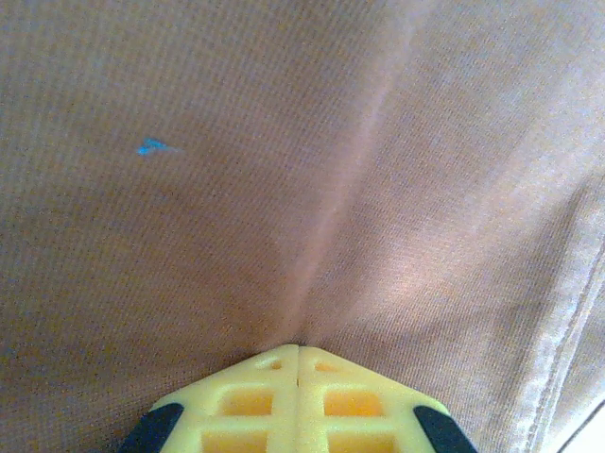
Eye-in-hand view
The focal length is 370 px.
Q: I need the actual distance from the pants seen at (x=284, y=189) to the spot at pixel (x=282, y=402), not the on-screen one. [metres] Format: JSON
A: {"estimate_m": 0.045}
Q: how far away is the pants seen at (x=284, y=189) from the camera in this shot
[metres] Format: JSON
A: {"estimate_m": 0.087}
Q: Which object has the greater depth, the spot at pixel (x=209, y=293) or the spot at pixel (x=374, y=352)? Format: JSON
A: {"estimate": "spot at pixel (x=374, y=352)"}
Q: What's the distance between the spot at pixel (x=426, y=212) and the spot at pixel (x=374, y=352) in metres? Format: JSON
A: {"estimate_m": 0.045}
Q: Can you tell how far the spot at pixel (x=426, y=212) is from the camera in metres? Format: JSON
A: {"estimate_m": 0.111}
